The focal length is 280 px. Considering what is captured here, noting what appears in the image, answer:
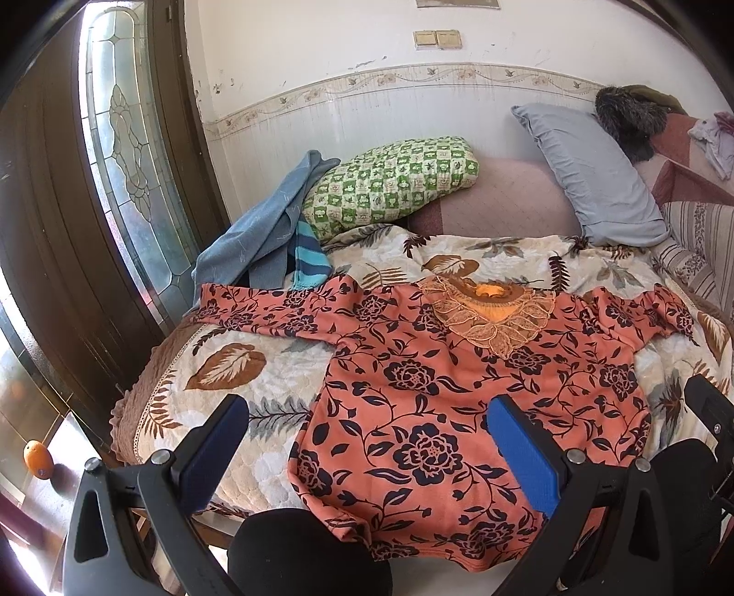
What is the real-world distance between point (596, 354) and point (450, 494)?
321 mm

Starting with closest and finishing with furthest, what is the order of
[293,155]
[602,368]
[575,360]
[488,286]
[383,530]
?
[383,530] < [602,368] < [575,360] < [488,286] < [293,155]

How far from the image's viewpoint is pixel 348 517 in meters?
0.22

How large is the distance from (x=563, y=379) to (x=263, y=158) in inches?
52.09

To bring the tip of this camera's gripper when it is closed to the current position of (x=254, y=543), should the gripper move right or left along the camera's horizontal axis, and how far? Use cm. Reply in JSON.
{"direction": "left", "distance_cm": 9.5}

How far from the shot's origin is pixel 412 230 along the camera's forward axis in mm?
835

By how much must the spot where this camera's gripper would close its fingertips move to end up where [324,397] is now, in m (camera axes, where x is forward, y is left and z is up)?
(0.229, 0.055, -0.074)

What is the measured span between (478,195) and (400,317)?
494 mm

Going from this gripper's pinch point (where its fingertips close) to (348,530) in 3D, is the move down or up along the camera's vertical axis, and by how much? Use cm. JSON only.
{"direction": "down", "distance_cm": 16.2}

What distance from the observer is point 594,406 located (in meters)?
0.26

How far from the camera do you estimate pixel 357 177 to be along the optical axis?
72.4 cm

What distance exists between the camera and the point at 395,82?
78.4 cm

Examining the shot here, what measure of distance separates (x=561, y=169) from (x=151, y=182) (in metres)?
1.41

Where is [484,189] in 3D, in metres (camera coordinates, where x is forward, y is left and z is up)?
(0.716, -0.346, 0.370)

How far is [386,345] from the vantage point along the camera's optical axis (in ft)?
1.43

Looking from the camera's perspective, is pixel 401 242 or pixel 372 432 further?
pixel 401 242

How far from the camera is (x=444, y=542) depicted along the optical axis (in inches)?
9.31

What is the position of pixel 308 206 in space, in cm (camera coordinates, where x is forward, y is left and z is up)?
(71.6, 15.5, 29.7)

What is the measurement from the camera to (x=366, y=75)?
784mm

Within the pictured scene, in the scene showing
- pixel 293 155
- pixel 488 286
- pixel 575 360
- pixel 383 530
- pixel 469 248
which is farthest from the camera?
pixel 293 155

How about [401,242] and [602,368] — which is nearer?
[602,368]

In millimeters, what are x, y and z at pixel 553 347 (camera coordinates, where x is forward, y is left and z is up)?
(379, -300, -51)

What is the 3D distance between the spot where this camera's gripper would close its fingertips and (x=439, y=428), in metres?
0.21

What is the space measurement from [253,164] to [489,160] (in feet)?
3.31

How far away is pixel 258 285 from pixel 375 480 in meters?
0.54

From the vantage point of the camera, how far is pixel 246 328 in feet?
1.73

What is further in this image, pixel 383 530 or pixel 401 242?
pixel 401 242
